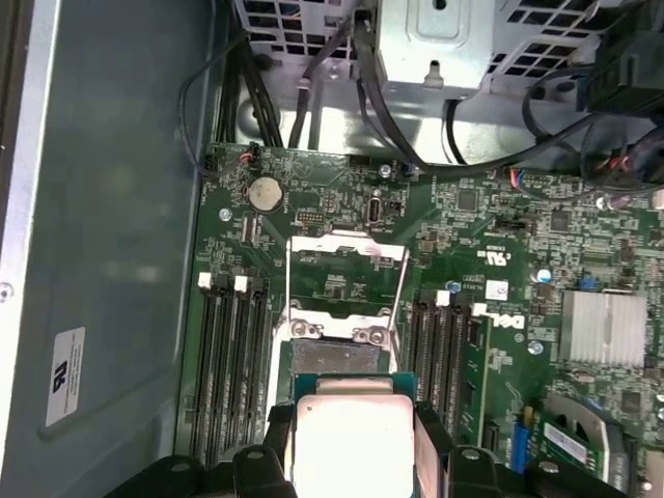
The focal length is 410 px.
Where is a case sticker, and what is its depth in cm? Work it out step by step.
Location: (63, 377)
Endpoints: (60, 420), (70, 330)
Span in the image = sqrt((70 - 60)^2 + (420 - 330)^2) = 91 px
Real span: about 3.0 cm
Distance = focal length * real span / span in the image = 410 * 3.0 / 91 = 13.5 cm
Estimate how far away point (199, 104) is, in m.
0.24
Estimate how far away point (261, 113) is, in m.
0.26
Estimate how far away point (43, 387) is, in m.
0.13
